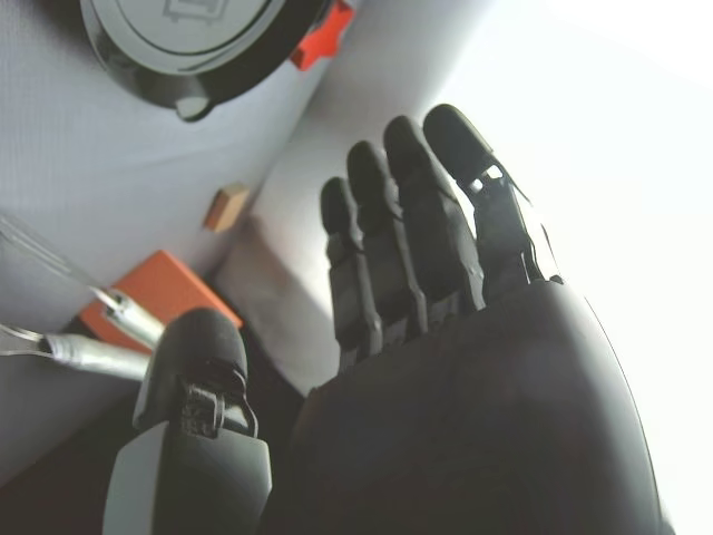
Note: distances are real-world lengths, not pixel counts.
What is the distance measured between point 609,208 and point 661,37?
5.36 inches

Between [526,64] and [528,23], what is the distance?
0.092 ft

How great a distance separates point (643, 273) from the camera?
1.184 ft

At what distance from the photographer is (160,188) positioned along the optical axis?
0.31 metres

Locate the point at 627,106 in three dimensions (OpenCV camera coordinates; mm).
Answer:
(199, -144, 294)

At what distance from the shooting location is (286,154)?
0.42 meters

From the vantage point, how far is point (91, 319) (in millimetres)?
369

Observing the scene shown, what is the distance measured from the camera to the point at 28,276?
0.871 ft

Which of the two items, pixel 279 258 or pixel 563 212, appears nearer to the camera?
pixel 563 212

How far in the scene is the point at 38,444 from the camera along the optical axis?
1.798ft

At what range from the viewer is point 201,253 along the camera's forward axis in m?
0.47

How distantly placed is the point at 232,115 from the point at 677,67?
0.35 metres

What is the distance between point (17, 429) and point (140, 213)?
1.224 feet

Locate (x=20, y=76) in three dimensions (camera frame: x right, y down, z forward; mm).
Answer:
(-165, -95, 161)

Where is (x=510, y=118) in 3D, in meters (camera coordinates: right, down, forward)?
(0.116, -0.149, 0.330)

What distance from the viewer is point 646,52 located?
0.27 m

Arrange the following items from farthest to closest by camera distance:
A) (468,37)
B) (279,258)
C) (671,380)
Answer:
(279,258) → (671,380) → (468,37)

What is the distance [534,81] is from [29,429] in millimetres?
721

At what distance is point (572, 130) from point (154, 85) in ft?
1.03

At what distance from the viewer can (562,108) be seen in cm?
31.1

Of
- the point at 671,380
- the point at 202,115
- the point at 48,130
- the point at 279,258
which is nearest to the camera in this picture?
the point at 48,130

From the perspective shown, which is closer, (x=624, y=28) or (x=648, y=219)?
(x=624, y=28)

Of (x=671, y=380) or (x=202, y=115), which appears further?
(x=671, y=380)
